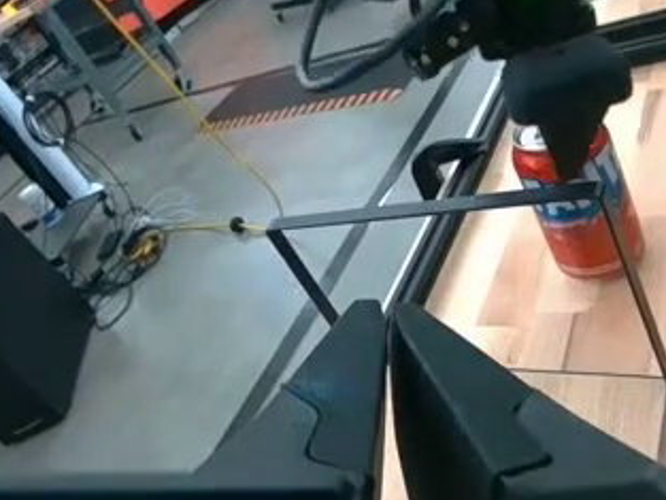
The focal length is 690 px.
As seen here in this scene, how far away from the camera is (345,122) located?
306.3cm

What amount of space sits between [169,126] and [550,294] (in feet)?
13.17

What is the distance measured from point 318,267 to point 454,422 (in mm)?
2250

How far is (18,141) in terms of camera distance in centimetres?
335.3

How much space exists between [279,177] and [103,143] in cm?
213.6

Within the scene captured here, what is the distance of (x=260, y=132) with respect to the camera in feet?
11.35

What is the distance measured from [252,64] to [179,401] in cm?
274.1

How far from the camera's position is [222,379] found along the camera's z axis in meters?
2.11

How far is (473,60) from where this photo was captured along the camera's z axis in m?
2.92

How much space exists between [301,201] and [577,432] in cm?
265.4

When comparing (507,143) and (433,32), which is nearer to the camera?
(433,32)

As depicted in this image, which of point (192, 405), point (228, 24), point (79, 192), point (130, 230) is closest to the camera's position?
point (192, 405)

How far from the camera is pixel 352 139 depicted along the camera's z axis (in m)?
2.91

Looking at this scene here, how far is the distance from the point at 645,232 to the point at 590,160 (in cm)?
11.7

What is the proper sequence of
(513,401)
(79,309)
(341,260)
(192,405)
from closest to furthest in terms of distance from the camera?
(513,401) < (192,405) < (341,260) < (79,309)

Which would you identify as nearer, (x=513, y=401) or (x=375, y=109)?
(x=513, y=401)

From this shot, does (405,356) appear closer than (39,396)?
Yes

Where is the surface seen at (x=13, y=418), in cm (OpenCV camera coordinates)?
(-107.2, 56.2, 232.3)

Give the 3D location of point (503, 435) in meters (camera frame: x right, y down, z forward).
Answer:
(0.016, 0.017, 0.066)

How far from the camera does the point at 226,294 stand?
8.118 ft

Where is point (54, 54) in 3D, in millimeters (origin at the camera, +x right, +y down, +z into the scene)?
(-1780, -1251, 4297)

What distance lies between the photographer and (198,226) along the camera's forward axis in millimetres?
2996

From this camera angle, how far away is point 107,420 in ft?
7.38
